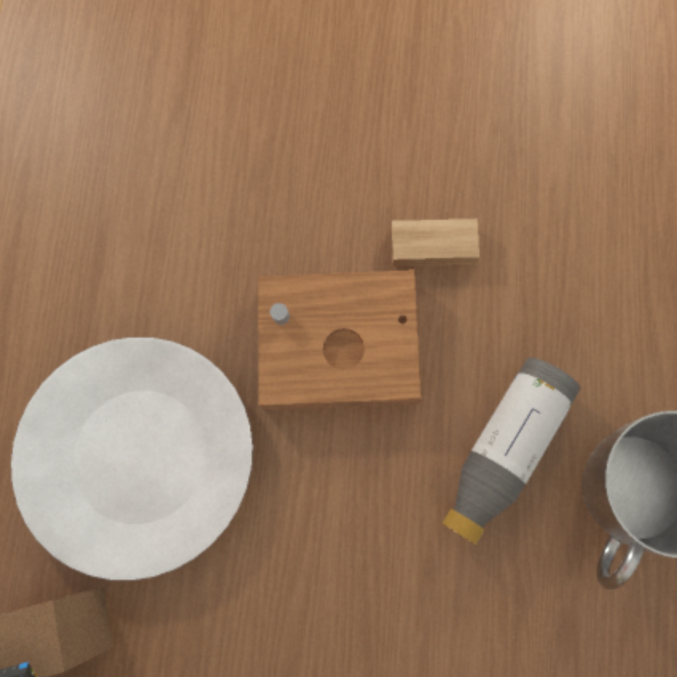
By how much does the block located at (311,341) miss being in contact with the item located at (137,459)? 12mm
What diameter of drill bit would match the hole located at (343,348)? 33mm
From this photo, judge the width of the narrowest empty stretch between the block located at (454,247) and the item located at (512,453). 94mm
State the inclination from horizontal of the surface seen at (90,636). 90 deg
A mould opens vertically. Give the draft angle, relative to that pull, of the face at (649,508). 90 deg
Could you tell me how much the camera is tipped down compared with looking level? 78 deg
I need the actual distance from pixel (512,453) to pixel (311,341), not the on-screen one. 178mm
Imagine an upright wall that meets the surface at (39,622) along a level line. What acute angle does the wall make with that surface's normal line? 0 deg
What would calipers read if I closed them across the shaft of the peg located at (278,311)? 13mm
